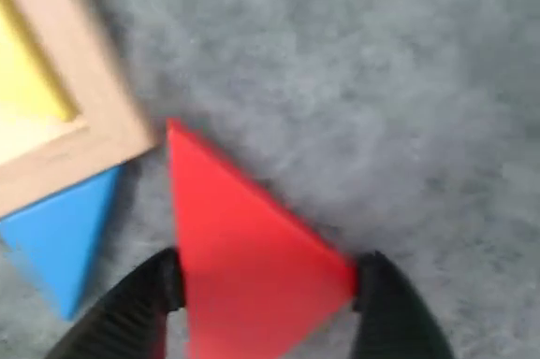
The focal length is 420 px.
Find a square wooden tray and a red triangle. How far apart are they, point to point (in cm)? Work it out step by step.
Square wooden tray: at (0, 168), depth ≈ 10.3 cm
Red triangle: at (264, 281), depth ≈ 11.7 cm
Difference across the image ≈ 7.1 cm
Depth difference = 11.7 - 10.3 = 1.4 cm
Total distance = sqrt(difference across the image^2 + depth difference^2) = sqrt(7.1^2 + 1.4^2) = 7.2 cm
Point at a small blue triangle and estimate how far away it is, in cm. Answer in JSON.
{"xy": [51, 235], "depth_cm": 11.0}
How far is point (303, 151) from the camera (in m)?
0.10
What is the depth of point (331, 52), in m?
0.09
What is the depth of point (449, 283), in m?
0.12
